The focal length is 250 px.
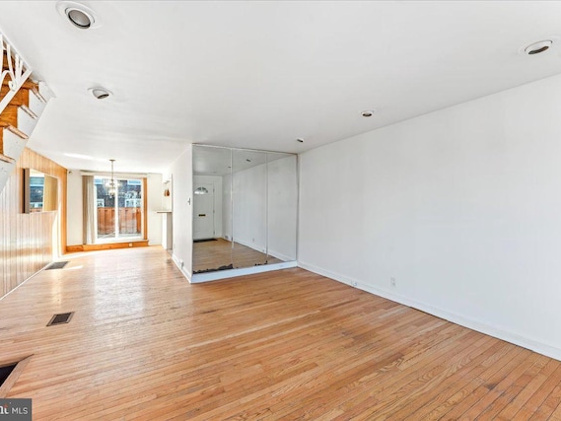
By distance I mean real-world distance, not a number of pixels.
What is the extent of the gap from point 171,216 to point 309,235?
14.6ft

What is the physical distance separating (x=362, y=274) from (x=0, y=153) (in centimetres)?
426

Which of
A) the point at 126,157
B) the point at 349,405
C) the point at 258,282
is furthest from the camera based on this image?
the point at 126,157

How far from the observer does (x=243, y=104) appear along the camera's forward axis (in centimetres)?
282

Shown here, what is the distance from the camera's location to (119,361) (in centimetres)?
228

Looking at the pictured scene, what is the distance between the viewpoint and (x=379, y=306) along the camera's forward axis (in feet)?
11.4

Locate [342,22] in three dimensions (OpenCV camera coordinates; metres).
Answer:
(0.39, -1.19, 1.58)

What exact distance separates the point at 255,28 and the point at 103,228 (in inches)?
341

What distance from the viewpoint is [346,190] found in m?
4.40

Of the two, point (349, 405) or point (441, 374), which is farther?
point (441, 374)

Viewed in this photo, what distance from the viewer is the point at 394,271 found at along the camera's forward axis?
361 cm

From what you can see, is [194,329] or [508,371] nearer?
[508,371]

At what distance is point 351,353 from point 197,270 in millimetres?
3191

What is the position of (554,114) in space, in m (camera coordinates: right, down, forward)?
(2.53, -0.88, 2.32)

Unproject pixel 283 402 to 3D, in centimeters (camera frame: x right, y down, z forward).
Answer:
(2, 140, 181)

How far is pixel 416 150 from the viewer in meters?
3.35

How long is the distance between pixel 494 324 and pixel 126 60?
4281 mm

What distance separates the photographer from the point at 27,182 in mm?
4544

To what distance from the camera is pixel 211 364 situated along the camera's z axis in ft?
7.34

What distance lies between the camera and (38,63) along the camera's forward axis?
1.95 m

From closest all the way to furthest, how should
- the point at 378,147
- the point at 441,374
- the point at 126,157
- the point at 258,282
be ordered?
the point at 441,374 < the point at 378,147 < the point at 258,282 < the point at 126,157

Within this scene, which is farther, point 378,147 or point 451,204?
point 378,147

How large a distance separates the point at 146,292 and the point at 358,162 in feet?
13.4
